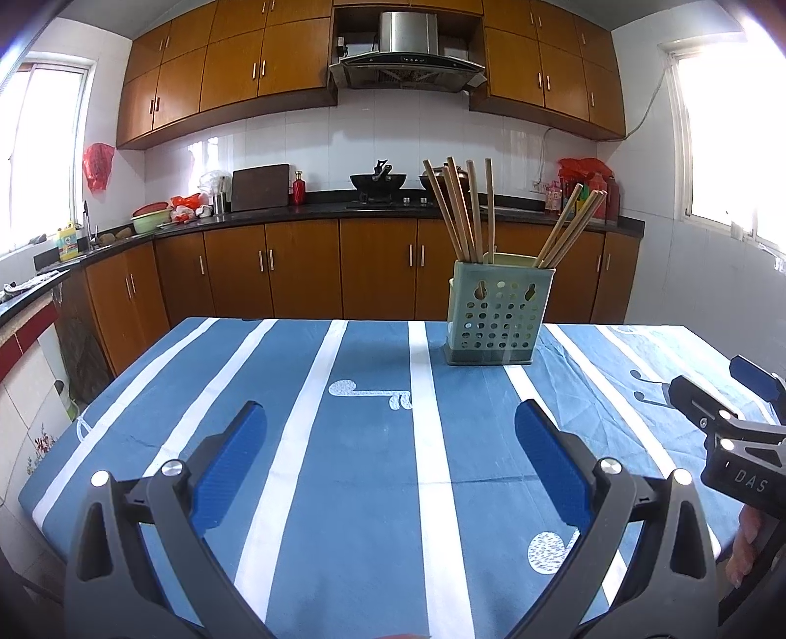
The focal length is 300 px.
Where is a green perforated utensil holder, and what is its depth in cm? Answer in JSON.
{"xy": [497, 303], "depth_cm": 37.1}
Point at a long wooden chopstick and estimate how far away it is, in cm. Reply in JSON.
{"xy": [558, 229], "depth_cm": 31.1}
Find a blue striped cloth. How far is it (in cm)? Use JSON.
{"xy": [391, 504], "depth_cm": 21.3}
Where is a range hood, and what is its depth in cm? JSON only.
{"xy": [407, 61], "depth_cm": 117.7}
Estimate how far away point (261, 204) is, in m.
1.776
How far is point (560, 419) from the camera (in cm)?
29.8
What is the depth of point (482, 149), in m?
1.788
